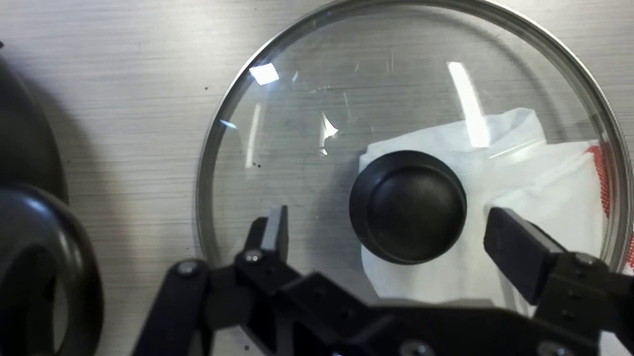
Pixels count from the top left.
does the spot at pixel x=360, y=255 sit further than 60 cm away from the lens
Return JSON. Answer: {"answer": false}
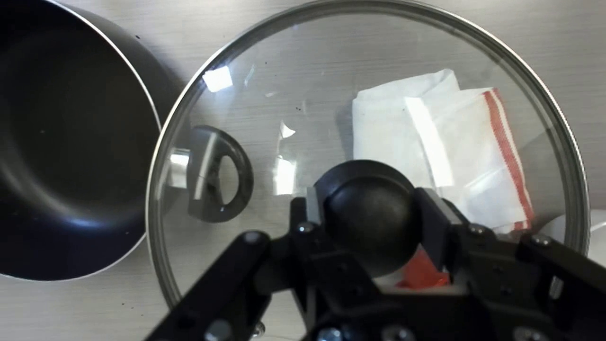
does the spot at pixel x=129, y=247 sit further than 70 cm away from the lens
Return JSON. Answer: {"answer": false}
